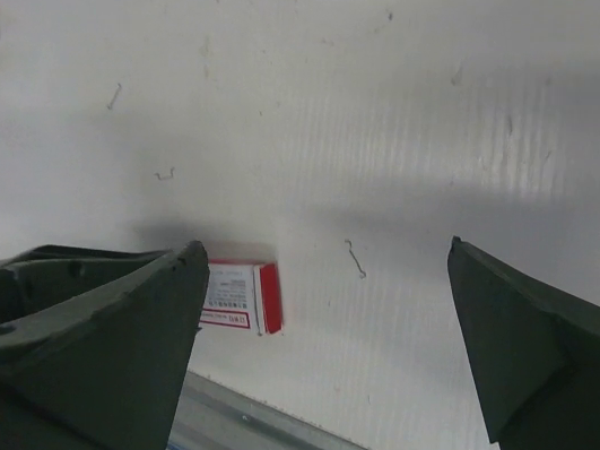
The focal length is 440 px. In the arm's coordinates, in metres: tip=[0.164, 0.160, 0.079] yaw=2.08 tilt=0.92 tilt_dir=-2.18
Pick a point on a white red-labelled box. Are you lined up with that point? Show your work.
White red-labelled box: pixel (244, 288)
Spot straight below the gripper: (397, 226)
Offset right in the image ~ -0.082 m
Offset up in the image ~ -0.039 m
Image right, in the arm's axes = (cos(yaw), sin(yaw)) = (cos(2.08), sin(2.08)) = (-0.487, 0.873)
Image up, in the arm's axes = (-sin(yaw), cos(yaw)) = (-0.873, -0.487)
Move = offset right * image right + offset up * image up = -0.082 * (-0.487, 0.873) + (-0.039) * (-0.873, -0.487) = (0.074, -0.053) m
New position = tip + move = (0.164, 0.160) + (0.074, -0.053) = (0.238, 0.107) m
Distance to move = sqrt(0.074**2 + (-0.053)**2) = 0.091 m
Lined up (within 0.02 m)? 0.091 >= 0.02, so no
